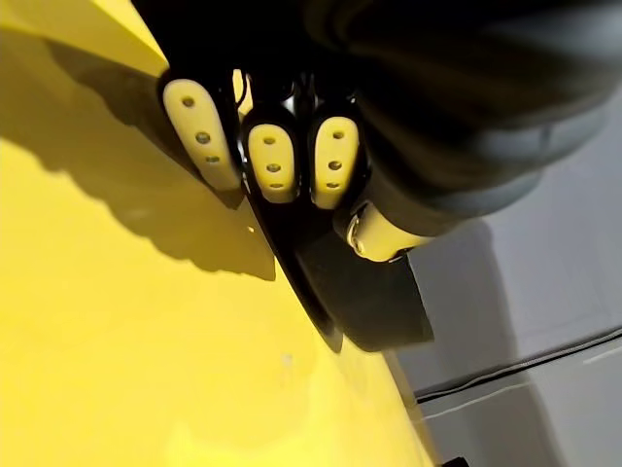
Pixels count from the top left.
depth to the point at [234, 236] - 7 cm
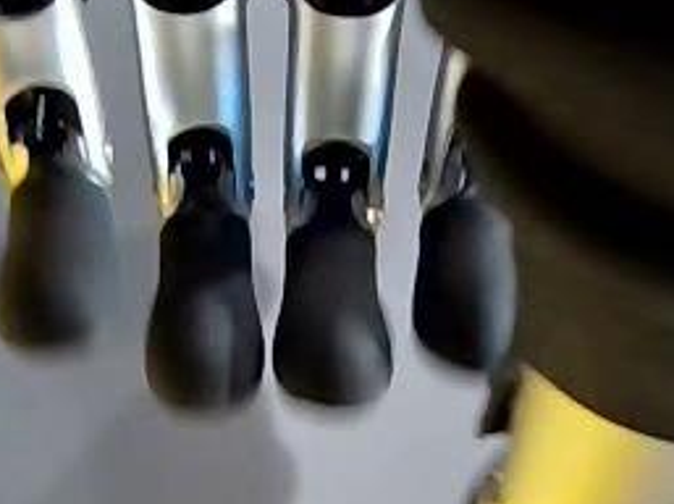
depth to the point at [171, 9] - 13 cm
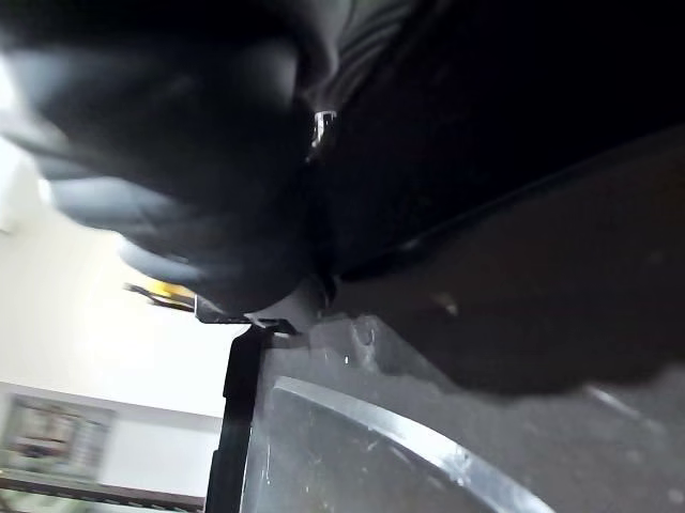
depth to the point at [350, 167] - 8 cm
